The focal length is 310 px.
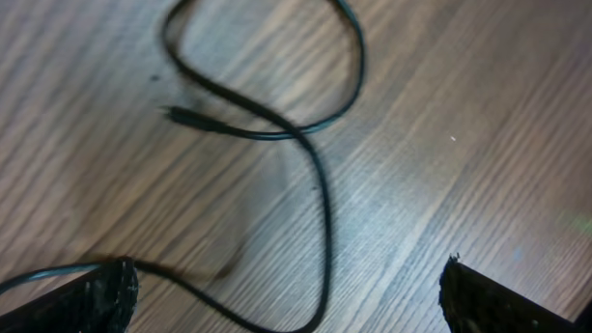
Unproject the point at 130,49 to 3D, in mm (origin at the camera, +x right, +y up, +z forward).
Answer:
(-84, 59, 156)

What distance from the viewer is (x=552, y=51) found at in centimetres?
22.3

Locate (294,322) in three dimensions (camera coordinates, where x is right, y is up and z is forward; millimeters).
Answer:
(-1, -105, 211)

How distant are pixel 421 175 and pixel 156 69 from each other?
0.577 ft

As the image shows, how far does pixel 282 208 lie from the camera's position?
194 millimetres

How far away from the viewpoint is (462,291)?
85 mm

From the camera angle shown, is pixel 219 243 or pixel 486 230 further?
pixel 486 230

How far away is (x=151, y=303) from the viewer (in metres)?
0.184

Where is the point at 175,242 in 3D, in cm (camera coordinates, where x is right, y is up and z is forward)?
(-7.0, -4.4, 18.1)

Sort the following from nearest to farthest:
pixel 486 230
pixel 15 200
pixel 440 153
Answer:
pixel 15 200 < pixel 440 153 < pixel 486 230

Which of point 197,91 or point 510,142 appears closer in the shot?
point 197,91

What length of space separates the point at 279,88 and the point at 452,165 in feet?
0.436

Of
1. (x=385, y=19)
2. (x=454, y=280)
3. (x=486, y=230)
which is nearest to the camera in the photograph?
(x=454, y=280)

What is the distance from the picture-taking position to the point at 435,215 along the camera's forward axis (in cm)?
22.4

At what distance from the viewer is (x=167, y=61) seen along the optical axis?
16.2cm

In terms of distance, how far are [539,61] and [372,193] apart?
0.154 metres

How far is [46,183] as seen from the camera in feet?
0.519

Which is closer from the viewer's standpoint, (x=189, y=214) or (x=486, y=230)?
(x=189, y=214)

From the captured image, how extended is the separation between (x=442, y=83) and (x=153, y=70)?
0.176 m

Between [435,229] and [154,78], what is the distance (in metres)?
0.207

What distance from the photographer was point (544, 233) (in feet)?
0.839

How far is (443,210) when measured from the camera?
0.225m

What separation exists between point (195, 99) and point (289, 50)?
0.059 meters
